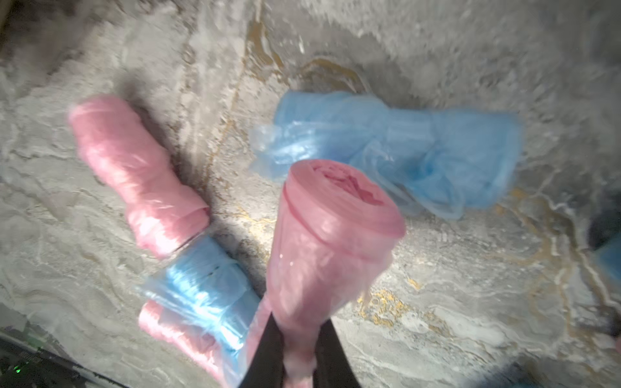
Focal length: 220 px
Work out how far the crumpled blue roll seen at (387,147) is from the camera's viewpoint. Answer in inches.
3.4 inches
Work out how far the spot at (87,209) is from the camera's viewpoint. Answer in inches.
7.9 inches
Work out how far the spot at (125,123) is from the camera's viewpoint. Answer in inches.
5.5 inches
Work out how far the spot at (486,316) is from the camera's viewpoint. Answer in inches.
4.9 inches
Work out how far the spot at (552,101) is from the camera's viewpoint. Answer in inches.
3.7 inches
Work out how far the spot at (463,59) is from the camera's viewpoint. Answer in inches.
3.9 inches
